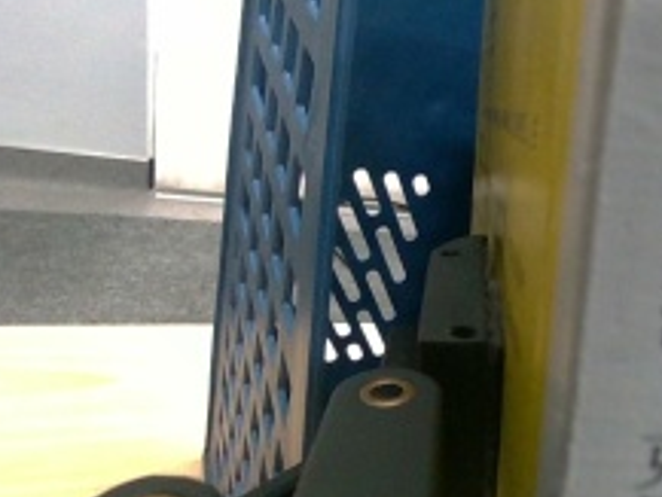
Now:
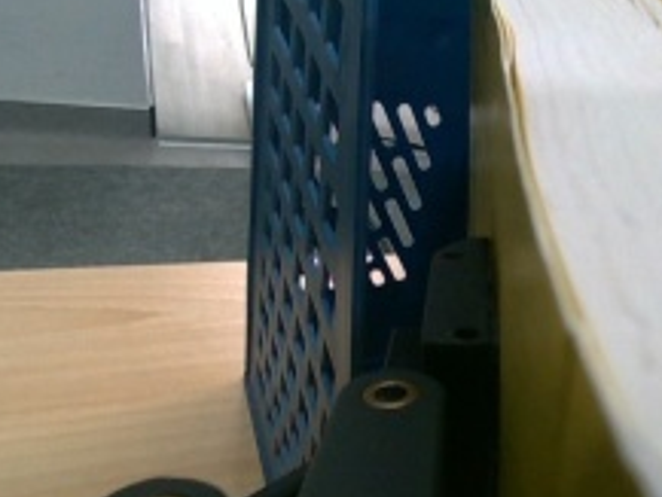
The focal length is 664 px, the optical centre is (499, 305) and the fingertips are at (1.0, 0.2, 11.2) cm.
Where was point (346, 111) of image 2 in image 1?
[311, 179]
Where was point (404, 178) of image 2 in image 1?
[387, 248]
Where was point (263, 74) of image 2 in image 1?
[238, 136]
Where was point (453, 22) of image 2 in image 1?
[450, 86]
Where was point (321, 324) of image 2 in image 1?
[276, 416]
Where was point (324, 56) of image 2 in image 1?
[294, 119]
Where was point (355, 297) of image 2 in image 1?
[310, 384]
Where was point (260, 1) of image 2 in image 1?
[240, 59]
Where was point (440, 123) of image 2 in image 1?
[429, 192]
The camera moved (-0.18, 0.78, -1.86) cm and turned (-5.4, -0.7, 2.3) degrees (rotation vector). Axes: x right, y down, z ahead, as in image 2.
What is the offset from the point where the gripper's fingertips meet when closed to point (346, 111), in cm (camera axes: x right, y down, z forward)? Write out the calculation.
Match in image 1: (311, 179)
Lens distortion: small
With the camera's turn undone = (311, 179) rotated by (5.4, 0.7, -2.3) degrees = (309, 121)
Disparity in x = 309 - 346 = -37 px
Pixels from centre = 309 - 499 = -190 px
Depth = (focal length × move right - pixels from centre × move ahead) / disparity = (664 × (-0.18) - (-190) × (-1.86)) / (-37) = (-119.52 - 353.4) / (-37) = -472.92 / (-37) = 12.8 cm
Right of the camera = (x - centre x) × depth / focal length = (346 - 499) × 12.8 / 664 = -2.9 cm
Down from the camera = (y - centre y) × depth / focal length = (111 - 305) × 12.8 / 664 = -3.7 cm
Offset = (right, down, depth) - fingertips = (-2.9, -3.7, 12.8) - (1.0, 0.2, 11.2) = (-3.9, -3.9, 1.6) cm
Between the fingers? no
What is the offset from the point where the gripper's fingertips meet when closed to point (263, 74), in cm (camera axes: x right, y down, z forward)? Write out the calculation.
Match in image 1: (238, 136)
Lens distortion: small
With the camera's turn undone = (238, 136) rotated by (5.4, 0.7, -2.3) degrees = (232, 79)
Disparity in x = 232 - 263 = -31 px
Pixels from centre = 232 - 499 = -267 px
Depth = (focal length × move right - pixels from centre × move ahead) / disparity = (664 × (-0.18) - (-267) × (-1.86)) / (-31) = (-119.52 - 496.62) / (-31) = -616.14 / (-31) = 19.9 cm
Right of the camera = (x - centre x) × depth / focal length = (263 - 499) × 19.9 / 664 = -7.1 cm
Down from the camera = (y - centre y) × depth / focal length = (74 - 305) × 19.9 / 664 = -6.9 cm
Offset = (right, down, depth) - fingertips = (-7.1, -6.9, 19.9) - (1.0, 0.2, 11.2) = (-8.1, -7.1, 8.7) cm
Between the fingers? no
